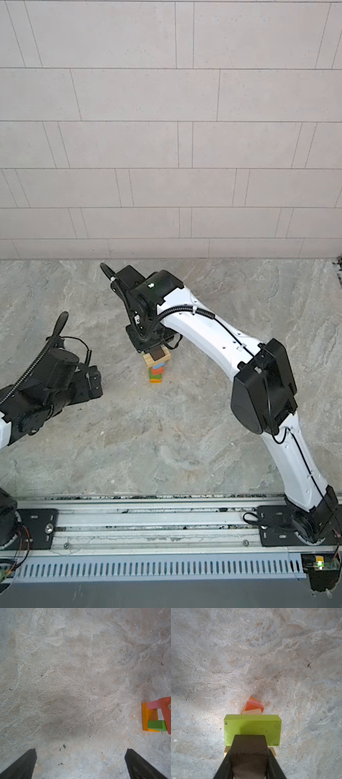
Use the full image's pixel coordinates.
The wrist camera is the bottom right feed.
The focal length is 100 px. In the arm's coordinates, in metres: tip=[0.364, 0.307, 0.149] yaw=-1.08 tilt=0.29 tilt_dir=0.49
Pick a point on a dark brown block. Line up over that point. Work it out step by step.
Dark brown block: pixel (249, 750)
Where the gripper would land: (248, 755)
Error right in the image: about 0.001 m
Error up in the image: about 0.015 m
Image right, in the arm's axes = (cos(yaw), sin(yaw)) = (cos(-1.08), sin(-1.08)) = (0.471, -0.882)
Image up, in the arm's axes = (-sin(yaw), cos(yaw)) = (0.882, 0.471)
Move = error right * image right + error up * image up = 0.001 * (0.471, -0.882) + 0.015 * (0.882, 0.471) = (0.014, 0.006) m
Target = tip + move = (0.364, 0.307) + (0.014, 0.006) = (0.378, 0.313) m
Length of the move = sqrt(0.014^2 + 0.006^2) = 0.015 m
Lined up to begin with (within 0.02 m)? 0.015 < 0.02, so yes
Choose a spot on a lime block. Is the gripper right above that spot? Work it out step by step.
Lime block: pixel (252, 726)
Where the gripper would land: (248, 755)
Error right in the image: about 0.005 m
Error up in the image: about 0.024 m
Image right, in the arm's axes = (cos(yaw), sin(yaw)) = (cos(-1.08), sin(-1.08)) = (0.471, -0.882)
Image up, in the arm's axes = (-sin(yaw), cos(yaw)) = (0.882, 0.471)
Move = error right * image right + error up * image up = 0.005 * (0.471, -0.882) + 0.024 * (0.882, 0.471) = (0.024, 0.007) m
Target = tip + move = (0.364, 0.307) + (0.024, 0.007) = (0.388, 0.314) m
Length of the move = sqrt(0.024^2 + 0.007^2) = 0.025 m
Lined up (within 0.02 m)? 0.025 >= 0.02, so no
